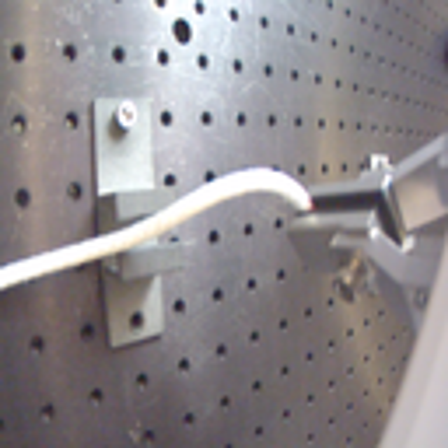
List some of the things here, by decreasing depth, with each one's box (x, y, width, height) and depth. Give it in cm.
- metal bracket: [94, 98, 88, 248], 17.2 cm
- silver screw: [116, 102, 20, 31], 16.9 cm

